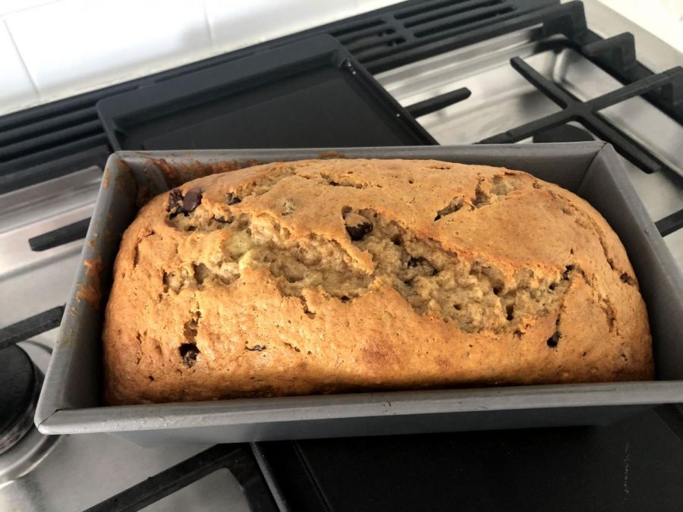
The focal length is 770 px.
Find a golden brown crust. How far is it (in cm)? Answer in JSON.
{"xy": [369, 284], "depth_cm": 31.0}
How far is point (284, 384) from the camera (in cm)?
30.6
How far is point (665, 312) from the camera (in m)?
0.32
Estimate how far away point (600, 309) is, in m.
0.32
